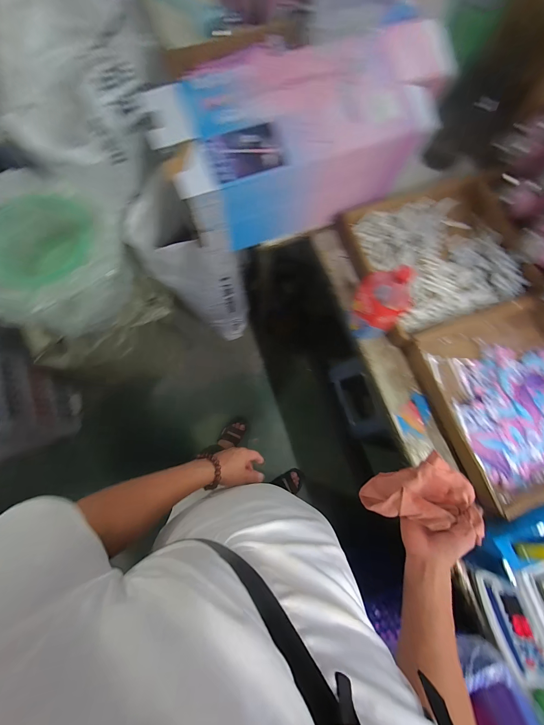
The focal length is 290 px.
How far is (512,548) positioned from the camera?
51.2cm

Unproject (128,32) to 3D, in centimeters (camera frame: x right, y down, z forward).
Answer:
(-39.2, -90.5, 78.3)

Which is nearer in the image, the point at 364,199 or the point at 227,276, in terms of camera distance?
the point at 364,199

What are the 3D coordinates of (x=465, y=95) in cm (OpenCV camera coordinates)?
(44.5, -61.6, 65.8)

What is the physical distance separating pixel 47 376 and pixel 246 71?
1.262 metres

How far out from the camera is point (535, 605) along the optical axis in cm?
50.2

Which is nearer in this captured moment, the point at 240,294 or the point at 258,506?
the point at 258,506

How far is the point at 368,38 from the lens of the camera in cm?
55.1

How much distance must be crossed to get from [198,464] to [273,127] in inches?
24.04

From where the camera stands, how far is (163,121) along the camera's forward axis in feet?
1.624

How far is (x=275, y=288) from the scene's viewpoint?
1046 millimetres

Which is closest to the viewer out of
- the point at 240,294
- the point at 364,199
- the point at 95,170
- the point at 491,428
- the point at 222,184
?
the point at 222,184

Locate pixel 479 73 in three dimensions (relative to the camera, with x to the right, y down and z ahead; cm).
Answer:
(45.3, -63.3, 62.5)

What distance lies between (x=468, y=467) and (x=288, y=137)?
2.466 feet

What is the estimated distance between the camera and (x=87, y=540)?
0.259 m

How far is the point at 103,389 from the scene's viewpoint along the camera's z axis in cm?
132.0

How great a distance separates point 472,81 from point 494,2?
11.1cm

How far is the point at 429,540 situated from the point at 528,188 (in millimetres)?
829

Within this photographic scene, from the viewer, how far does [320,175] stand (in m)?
0.617

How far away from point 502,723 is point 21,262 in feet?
4.939

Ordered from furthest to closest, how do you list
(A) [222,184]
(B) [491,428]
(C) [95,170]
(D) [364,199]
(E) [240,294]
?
(E) [240,294]
(C) [95,170]
(D) [364,199]
(B) [491,428]
(A) [222,184]

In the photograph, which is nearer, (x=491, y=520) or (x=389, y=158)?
(x=491, y=520)

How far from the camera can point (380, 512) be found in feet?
1.556
